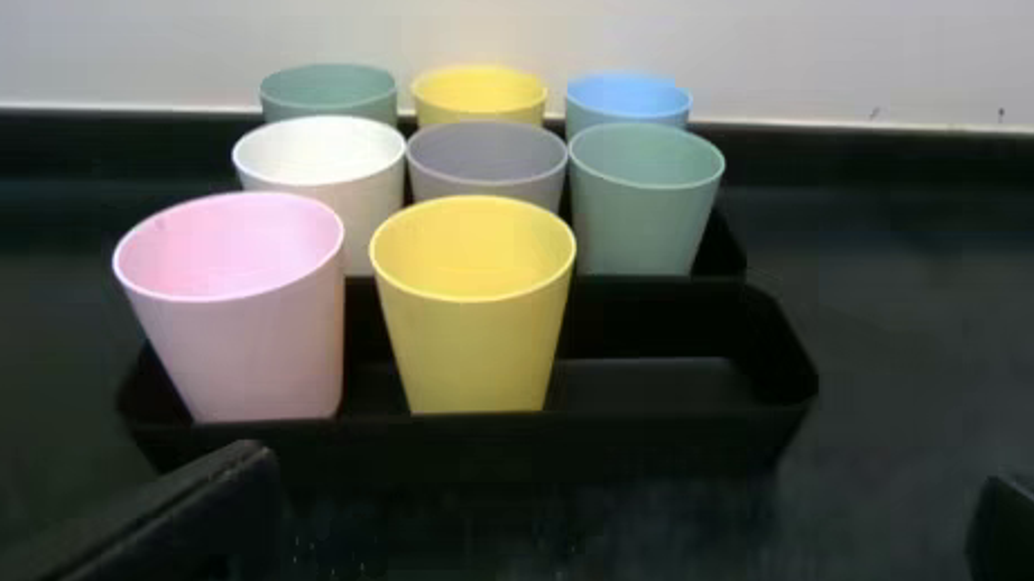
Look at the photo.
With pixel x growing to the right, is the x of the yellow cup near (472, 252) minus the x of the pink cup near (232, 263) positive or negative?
positive

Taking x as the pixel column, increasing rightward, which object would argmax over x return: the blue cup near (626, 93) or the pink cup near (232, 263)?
the blue cup

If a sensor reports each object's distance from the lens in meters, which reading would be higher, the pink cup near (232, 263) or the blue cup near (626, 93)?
the blue cup

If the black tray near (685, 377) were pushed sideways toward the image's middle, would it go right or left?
left

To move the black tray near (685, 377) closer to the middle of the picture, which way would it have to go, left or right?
left

